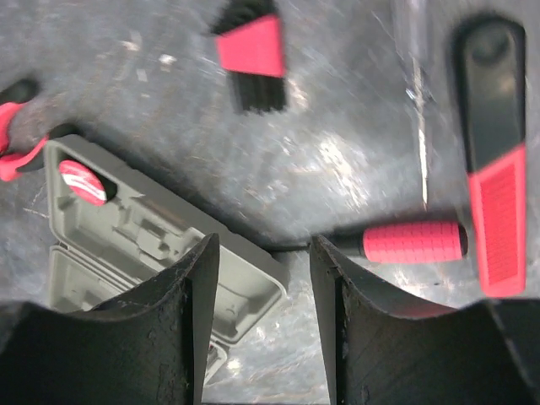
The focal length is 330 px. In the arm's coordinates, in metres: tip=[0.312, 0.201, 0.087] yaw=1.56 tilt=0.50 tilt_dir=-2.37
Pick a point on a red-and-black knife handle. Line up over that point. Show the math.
Red-and-black knife handle: pixel (498, 194)
Where the gripper would land: (306, 174)
Gap right in the picture ≈ 0.102 m
Gap up in the picture ≈ 0.011 m (as if seen from straight overhead; perspective puts the point's pixel below the landing spot)
Picture right, in the arm's axes = (cos(yaw), sin(yaw)) = (cos(1.56), sin(1.56)) = (0.011, 1.000)
Picture up, in the arm's axes = (-sin(yaw), cos(yaw)) = (-1.000, 0.011)
Move = gap right · picture right + gap up · picture up = 0.102 · (0.011, 1.000) + 0.011 · (-1.000, 0.011) = (-0.010, 0.102) m
New position = tip + move = (0.312, 0.201) + (-0.010, 0.102) = (0.302, 0.303) m
Distance to move = √((-0.010)² + 0.102²) = 0.102 m
Lined up before the move (within 0.02 m)? 0.102 ≥ 0.02, so no
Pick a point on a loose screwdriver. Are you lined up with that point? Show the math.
Loose screwdriver: pixel (413, 241)
Where the gripper would land: (306, 174)
Gap right in the picture ≈ 0.069 m
Gap up in the picture ≈ -0.024 m
Picture right, in the arm's axes = (cos(yaw), sin(yaw)) = (cos(1.56), sin(1.56)) = (0.011, 1.000)
Picture up, in the arm's axes = (-sin(yaw), cos(yaw)) = (-1.000, 0.011)
Move = gap right · picture right + gap up · picture up = 0.069 · (0.011, 1.000) + (-0.024) · (-1.000, 0.011) = (0.025, 0.069) m
New position = tip + move = (0.312, 0.201) + (0.025, 0.069) = (0.337, 0.270) m
Distance to move = √(0.025² + 0.069²) = 0.073 m
Lined up (within 0.02 m)? 0.073 ≥ 0.02, so no
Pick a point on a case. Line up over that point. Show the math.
Case: pixel (245, 251)
Where the gripper would land: (306, 174)
Gap right in the picture ≈ -0.035 m
Gap up in the picture ≈ -0.055 m
Picture right, in the arm's axes = (cos(yaw), sin(yaw)) = (cos(1.56), sin(1.56)) = (0.011, 1.000)
Picture up, in the arm's axes = (-sin(yaw), cos(yaw)) = (-1.000, 0.011)
Move = gap right · picture right + gap up · picture up = -0.035 · (0.011, 1.000) + (-0.055) · (-1.000, 0.011) = (0.055, -0.036) m
New position = tip + move = (0.312, 0.201) + (0.055, -0.036) = (0.367, 0.165) m
Distance to move = √(0.055² + (-0.036)²) = 0.066 m
Lined up before the move (within 0.02 m)? 0.066 ≥ 0.02, so no
